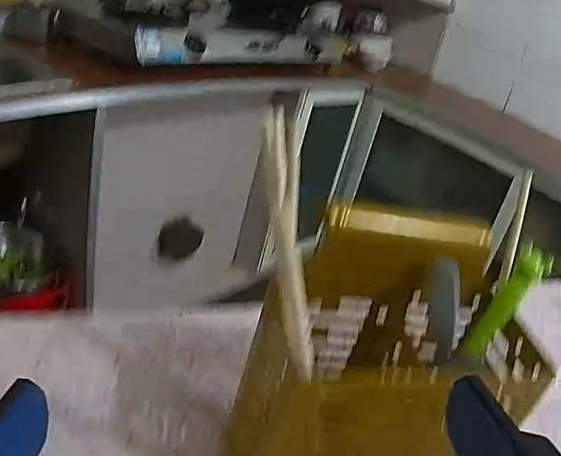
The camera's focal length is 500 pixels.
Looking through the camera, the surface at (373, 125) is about 1506 millimetres away.
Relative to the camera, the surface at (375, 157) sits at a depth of 1561 millimetres.
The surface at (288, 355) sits 212 millimetres from the camera.
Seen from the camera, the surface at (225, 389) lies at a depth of 338 millimetres.
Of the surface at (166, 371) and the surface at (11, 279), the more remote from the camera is the surface at (11, 279).
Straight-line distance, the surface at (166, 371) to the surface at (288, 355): 157 millimetres.
